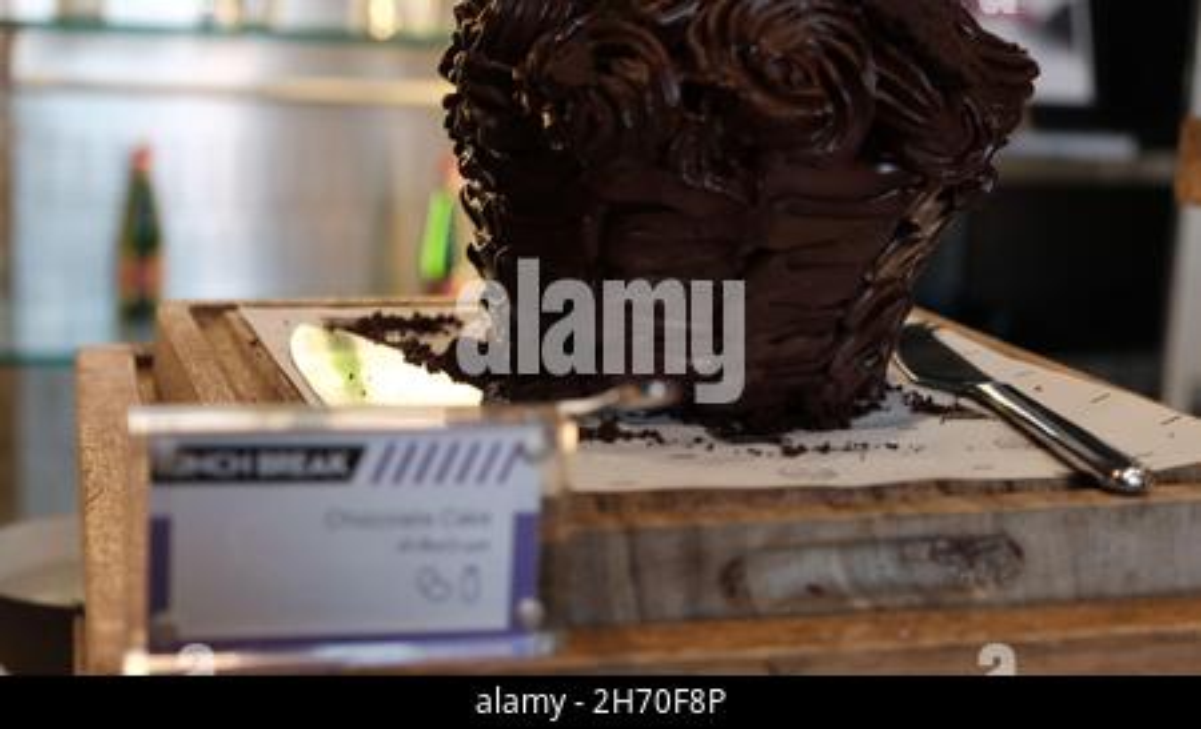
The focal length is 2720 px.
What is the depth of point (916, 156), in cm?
78.7
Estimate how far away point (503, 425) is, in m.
0.654
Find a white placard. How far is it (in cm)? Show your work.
Position in the image: (345, 535)
Edge pixels: (153, 551), (537, 524)
Size in pixels = sqrt((537 - 153)^2 + (551 - 524)^2) = 385 px
Actual size: about 9.2 cm
Depth = focal length * actual size / size in pixels = 2720 * 9.2 / 385 = 65.0 cm
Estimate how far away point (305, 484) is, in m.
0.647
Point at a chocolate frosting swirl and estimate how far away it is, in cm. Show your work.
Position in the image: (604, 89)
Edge pixels: (529, 60), (681, 118)
Size in pixels = sqrt((681 - 529)^2 + (118 - 60)^2) = 163 px
Actual size: about 4.5 cm
Depth = focal length * actual size / size in pixels = 2720 * 4.5 / 163 = 75.1 cm
